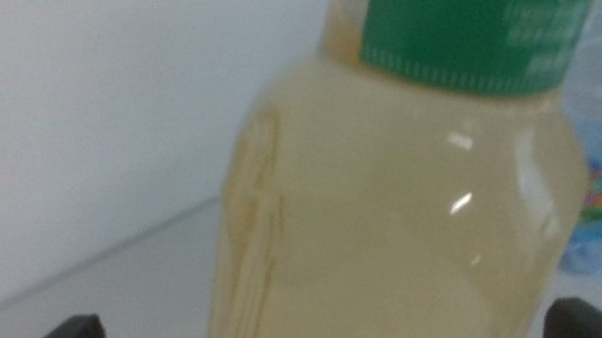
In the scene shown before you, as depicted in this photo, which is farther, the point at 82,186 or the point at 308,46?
the point at 308,46

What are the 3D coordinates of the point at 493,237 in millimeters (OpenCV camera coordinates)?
(101, 36, 373)

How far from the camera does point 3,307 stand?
0.277 m

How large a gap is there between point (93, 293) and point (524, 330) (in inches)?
7.28

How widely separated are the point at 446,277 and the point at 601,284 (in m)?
0.078

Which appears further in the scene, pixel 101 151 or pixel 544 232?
pixel 544 232

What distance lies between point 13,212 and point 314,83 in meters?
0.207

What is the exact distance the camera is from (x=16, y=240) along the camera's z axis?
0.934ft

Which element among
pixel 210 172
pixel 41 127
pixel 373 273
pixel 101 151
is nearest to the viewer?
pixel 41 127

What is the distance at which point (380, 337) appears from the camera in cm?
29.4

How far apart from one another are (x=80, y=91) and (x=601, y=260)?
0.846 ft

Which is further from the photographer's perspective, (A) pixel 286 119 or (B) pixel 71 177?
(A) pixel 286 119

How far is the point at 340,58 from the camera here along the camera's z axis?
445 millimetres

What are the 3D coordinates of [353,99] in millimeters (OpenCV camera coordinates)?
(34, -45, 461)

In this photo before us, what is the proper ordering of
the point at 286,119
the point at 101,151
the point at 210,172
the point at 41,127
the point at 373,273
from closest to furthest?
the point at 41,127 → the point at 101,151 → the point at 373,273 → the point at 210,172 → the point at 286,119

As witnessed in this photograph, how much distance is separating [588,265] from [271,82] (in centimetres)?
19.0

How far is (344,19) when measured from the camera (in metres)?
0.428

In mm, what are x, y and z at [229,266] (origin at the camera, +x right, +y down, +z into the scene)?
(-32, 44, 319)

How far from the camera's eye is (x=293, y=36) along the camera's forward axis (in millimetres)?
392

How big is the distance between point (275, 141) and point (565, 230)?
0.168 meters

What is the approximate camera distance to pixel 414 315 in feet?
1.017

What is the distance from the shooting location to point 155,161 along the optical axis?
0.337m

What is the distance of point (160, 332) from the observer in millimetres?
278
